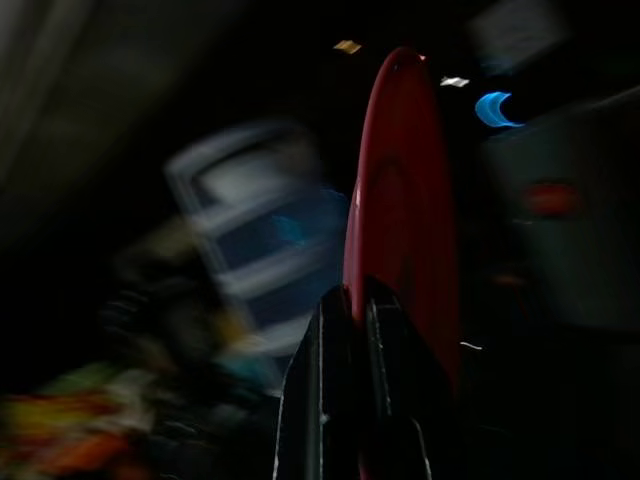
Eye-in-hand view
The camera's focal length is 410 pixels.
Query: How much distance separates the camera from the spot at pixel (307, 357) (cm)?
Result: around 7.7 cm
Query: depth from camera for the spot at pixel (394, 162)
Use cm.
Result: around 17.4 cm
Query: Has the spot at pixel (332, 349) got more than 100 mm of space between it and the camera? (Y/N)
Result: N
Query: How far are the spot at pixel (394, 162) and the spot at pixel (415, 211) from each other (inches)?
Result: around 1.3 in
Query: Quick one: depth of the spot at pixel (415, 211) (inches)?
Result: around 7.7 in
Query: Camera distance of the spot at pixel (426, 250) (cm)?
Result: around 20.6 cm
